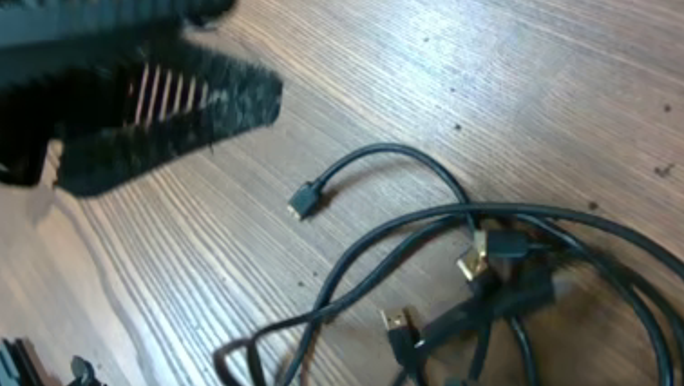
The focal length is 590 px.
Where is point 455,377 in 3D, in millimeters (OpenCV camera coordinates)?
(60, 100, 327)

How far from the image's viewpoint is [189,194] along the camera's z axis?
454 millimetres

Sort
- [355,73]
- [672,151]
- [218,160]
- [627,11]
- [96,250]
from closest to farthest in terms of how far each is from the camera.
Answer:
[672,151] < [627,11] < [355,73] < [218,160] < [96,250]

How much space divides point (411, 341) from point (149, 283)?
227 millimetres

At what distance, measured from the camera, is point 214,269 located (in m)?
0.425

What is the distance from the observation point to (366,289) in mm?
363

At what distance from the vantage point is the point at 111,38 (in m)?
0.120

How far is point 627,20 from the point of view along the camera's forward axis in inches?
12.63

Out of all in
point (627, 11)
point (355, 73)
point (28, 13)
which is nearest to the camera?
point (28, 13)

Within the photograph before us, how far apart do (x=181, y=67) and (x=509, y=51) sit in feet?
0.728

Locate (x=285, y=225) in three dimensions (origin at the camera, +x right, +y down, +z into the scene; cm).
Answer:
(-4.0, 2.2, 40.2)

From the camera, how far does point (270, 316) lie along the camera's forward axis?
1.292 feet

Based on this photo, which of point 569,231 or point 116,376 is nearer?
point 569,231

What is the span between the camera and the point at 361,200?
0.377 m

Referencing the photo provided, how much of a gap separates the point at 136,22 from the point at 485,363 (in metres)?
0.266

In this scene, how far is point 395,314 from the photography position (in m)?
0.351

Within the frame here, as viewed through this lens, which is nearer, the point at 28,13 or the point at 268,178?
the point at 28,13

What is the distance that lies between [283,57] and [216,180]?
0.345 feet

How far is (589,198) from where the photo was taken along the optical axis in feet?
1.025

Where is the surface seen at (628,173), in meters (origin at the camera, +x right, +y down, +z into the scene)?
(0.141, -0.010, 0.306)

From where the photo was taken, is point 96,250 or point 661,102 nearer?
point 661,102

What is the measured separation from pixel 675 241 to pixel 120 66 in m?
0.259

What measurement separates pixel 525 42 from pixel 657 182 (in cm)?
10.4
